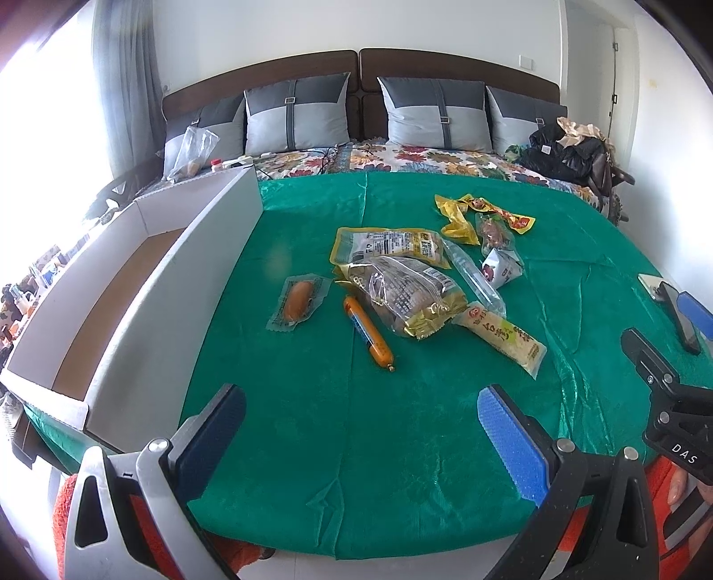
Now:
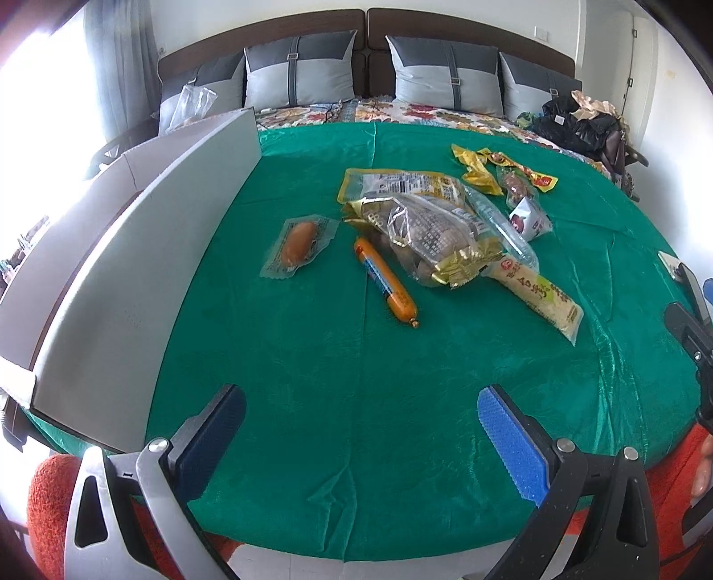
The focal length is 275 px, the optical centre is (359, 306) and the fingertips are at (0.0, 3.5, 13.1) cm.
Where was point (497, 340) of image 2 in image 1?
[463, 379]
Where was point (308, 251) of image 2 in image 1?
[305, 308]
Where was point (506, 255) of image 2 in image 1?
[474, 304]
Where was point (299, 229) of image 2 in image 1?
[298, 288]
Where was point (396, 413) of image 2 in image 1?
[376, 439]
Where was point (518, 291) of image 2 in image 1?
[483, 335]
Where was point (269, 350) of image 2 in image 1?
[276, 391]
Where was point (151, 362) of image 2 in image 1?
[175, 398]
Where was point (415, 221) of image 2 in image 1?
[389, 285]
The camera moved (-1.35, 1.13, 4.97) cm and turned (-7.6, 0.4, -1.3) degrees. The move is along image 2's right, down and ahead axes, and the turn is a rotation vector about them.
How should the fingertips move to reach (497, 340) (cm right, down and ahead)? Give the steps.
Same point in image 1: (463, 379)
Lens distortion: too large to triangulate
Estimated depth ≈ 18.6 cm
Right of the camera ≈ 10.3 cm
Down from the camera ≈ 2.5 cm
Offset = (right, down, depth) - fingertips = (10.3, 2.5, 18.6) - (0.0, 3.5, 13.1) = (10.3, -1.0, 5.5) cm
If I closed now, would that point be between the fingertips? no
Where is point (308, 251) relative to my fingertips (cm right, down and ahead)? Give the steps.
Same point in image 1: (305, 308)
Lens distortion: too large to triangulate
Estimated depth ≈ 23.4 cm
Right of the camera ≈ -4.5 cm
Down from the camera ≈ -4.8 cm
Offset = (right, down, depth) - fingertips = (-4.5, -4.8, 23.4) - (0.0, 3.5, 13.1) = (-4.5, -8.3, 10.3) cm
If I closed now, would that point be between the fingertips? no
